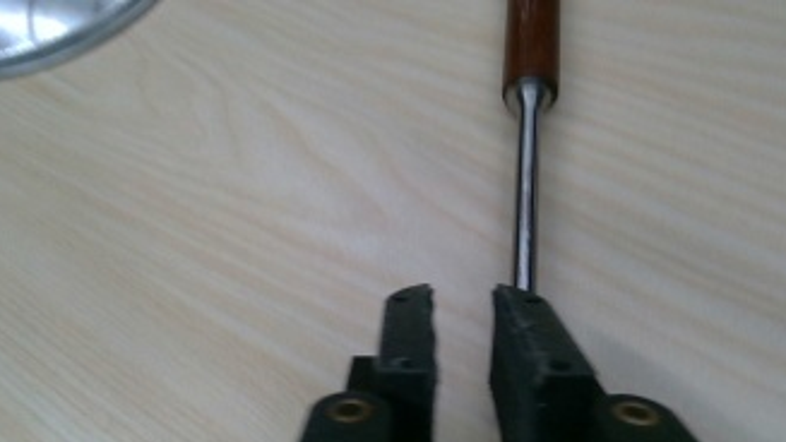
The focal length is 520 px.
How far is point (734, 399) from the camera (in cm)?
13.2
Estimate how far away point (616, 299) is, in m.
0.145
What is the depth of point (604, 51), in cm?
18.0
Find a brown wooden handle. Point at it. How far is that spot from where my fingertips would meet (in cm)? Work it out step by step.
Where the fingertips would meet: at (451, 318), depth ≈ 11.2 cm
Brown wooden handle: at (530, 61), depth ≈ 16.0 cm
Forward = object depth - fingertip depth = 16.0 - 11.2 = 4.8 cm
Right of the fingertips ≈ 2.8 cm
Down from the fingertips ≈ -7.6 cm
Straight-line distance = √(forward² + right² + down²) = √(4.8² + 2.8² + (-7.6)²) = 9.4 cm
